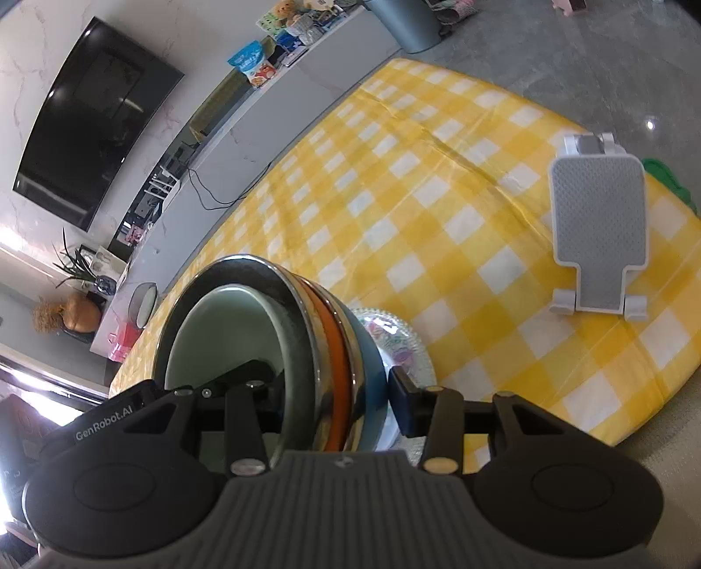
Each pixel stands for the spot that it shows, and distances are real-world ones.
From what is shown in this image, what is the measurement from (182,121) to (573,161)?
6.369 feet

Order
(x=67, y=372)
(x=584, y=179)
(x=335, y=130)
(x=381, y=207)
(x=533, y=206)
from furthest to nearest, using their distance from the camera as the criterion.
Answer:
1. (x=67, y=372)
2. (x=335, y=130)
3. (x=381, y=207)
4. (x=533, y=206)
5. (x=584, y=179)

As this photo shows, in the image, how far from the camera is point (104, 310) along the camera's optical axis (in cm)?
204.0

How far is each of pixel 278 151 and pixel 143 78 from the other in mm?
879

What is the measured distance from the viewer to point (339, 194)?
0.38 metres

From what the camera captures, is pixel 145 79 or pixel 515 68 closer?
pixel 515 68

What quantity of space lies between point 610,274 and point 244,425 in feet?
0.65

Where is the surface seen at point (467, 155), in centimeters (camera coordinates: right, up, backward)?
(11.5, 13.2, -27.6)

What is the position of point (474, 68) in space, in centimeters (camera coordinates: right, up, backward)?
(47.1, 83.2, -92.4)

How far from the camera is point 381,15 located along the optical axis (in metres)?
1.08

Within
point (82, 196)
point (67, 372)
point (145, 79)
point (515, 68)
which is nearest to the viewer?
point (515, 68)

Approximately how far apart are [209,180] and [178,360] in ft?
5.57

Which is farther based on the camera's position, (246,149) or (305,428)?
(246,149)

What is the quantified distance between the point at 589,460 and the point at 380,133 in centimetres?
41.0

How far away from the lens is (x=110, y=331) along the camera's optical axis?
2096mm

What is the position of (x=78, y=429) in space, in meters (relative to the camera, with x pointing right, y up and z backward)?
(-0.117, -0.058, -0.099)

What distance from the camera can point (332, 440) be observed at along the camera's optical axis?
0.334 ft

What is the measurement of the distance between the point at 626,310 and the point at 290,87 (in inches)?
64.94

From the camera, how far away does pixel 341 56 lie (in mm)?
1293

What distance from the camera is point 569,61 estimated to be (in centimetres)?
65.6

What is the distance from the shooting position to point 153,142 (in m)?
1.52

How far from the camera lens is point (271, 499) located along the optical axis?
0.05 m

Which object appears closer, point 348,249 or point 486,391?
point 486,391
